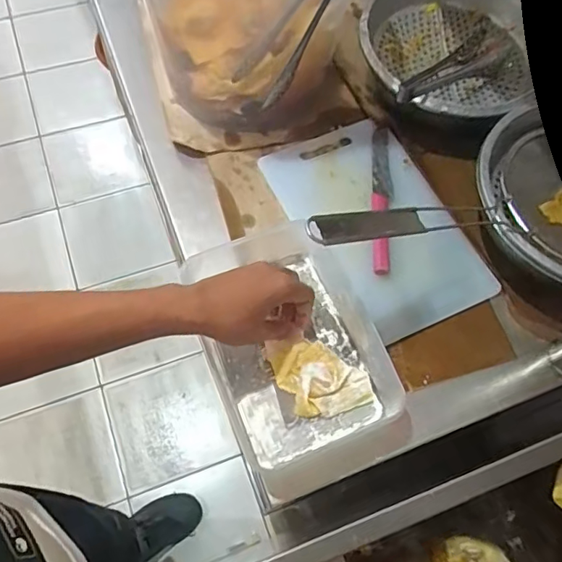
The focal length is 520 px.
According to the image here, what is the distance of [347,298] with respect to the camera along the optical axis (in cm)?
56.4

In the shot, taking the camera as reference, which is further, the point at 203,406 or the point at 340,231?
the point at 203,406

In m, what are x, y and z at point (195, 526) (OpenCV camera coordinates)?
(-0.211, 0.606, 1.295)

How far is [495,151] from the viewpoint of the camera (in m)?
0.654

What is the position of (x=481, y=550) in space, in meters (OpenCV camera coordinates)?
(0.235, 0.316, 0.613)

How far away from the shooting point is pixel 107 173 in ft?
5.919

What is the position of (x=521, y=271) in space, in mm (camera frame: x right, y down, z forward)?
(283, -11, 615)

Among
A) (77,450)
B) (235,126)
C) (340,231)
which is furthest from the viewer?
(77,450)

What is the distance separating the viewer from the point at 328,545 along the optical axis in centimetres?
51.8

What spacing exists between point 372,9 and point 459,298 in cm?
43.9

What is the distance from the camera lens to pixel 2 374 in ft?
1.278

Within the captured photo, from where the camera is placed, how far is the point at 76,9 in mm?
2235

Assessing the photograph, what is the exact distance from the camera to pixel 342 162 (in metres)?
0.696

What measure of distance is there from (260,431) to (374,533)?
0.497 feet

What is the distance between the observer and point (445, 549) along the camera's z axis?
0.608m

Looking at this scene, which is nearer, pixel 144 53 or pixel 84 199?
pixel 144 53

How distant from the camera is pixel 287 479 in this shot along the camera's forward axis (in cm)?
53.6

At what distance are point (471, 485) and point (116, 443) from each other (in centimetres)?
108.8

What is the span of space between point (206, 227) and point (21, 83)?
1704 mm

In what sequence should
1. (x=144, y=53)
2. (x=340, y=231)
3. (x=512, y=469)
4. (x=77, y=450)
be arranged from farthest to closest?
(x=77, y=450)
(x=144, y=53)
(x=512, y=469)
(x=340, y=231)

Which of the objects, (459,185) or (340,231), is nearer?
(340,231)

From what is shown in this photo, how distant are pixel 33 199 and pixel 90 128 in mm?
335

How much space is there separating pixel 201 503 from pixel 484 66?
118.5cm
